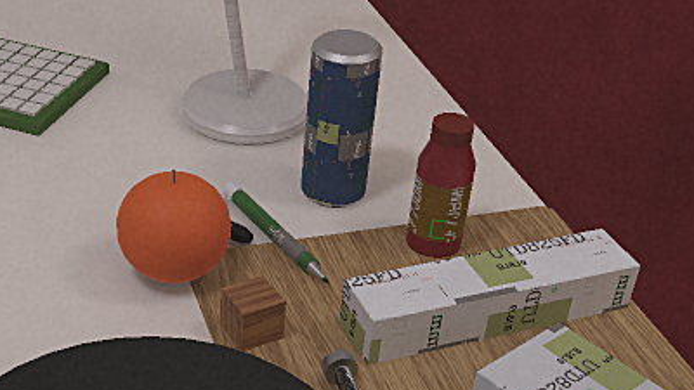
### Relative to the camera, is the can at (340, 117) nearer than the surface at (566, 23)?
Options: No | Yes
Yes

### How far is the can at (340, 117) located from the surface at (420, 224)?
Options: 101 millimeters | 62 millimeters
101 millimeters

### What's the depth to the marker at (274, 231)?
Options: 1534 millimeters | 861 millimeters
861 millimeters

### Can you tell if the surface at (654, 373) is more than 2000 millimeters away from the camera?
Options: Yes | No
No

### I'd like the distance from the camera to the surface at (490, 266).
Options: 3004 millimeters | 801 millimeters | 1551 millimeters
801 millimeters

